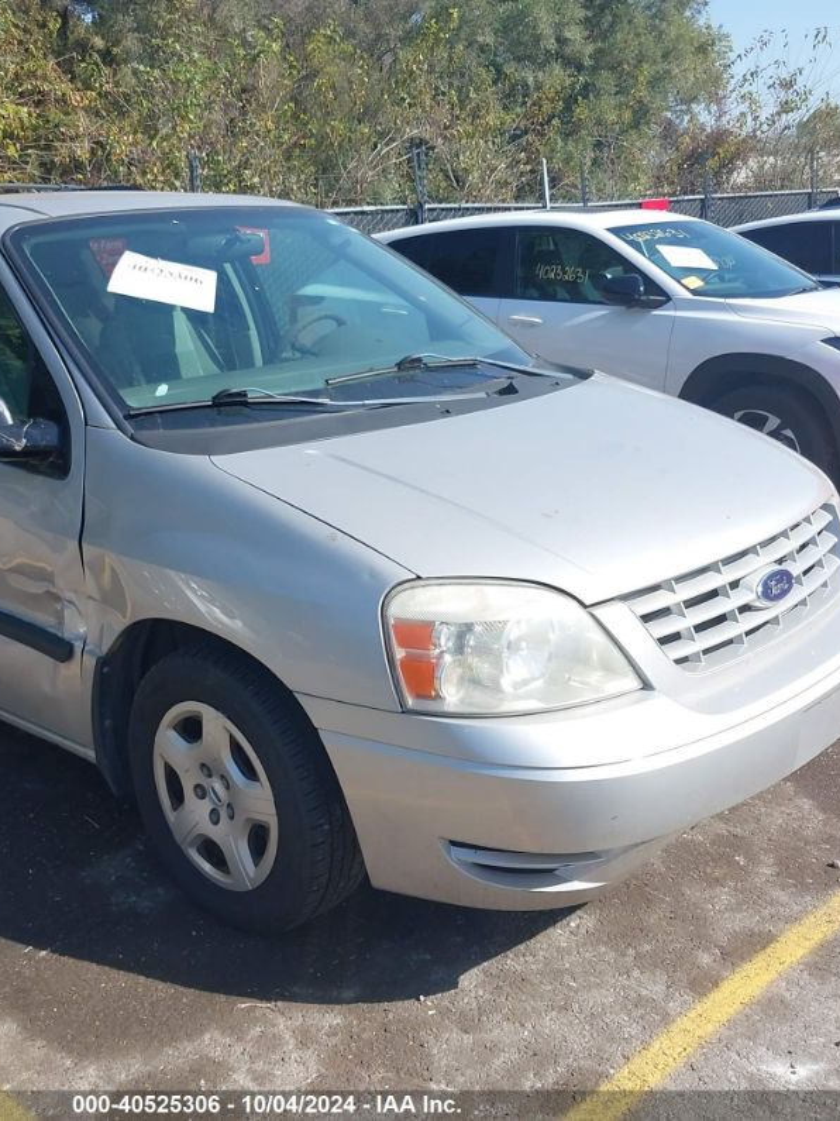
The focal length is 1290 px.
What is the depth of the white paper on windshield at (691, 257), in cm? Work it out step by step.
Endpoints: (656, 247), (718, 269)
True span ≈ 39.0 cm
Span in pixels = sqrt((718 - 656)^2 + (269 - 247)^2) = 66 px
Distance = focal length * true span / span in pixels = 1290 * 39.0 / 66 = 762.3 cm
